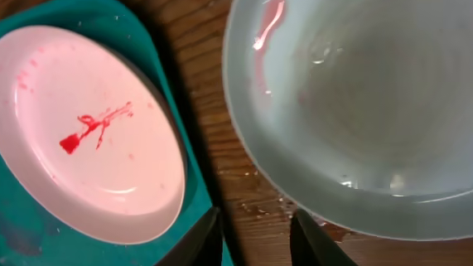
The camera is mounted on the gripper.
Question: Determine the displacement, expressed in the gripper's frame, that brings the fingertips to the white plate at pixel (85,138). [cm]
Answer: left: 14.5; down: 3.4; forward: 12.8

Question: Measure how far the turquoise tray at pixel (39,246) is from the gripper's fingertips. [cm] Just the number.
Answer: 37.2

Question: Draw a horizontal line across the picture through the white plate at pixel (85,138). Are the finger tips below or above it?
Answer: Below.

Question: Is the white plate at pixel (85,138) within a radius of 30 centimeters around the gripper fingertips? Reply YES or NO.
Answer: YES.

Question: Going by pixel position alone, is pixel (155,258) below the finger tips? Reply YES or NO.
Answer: YES.

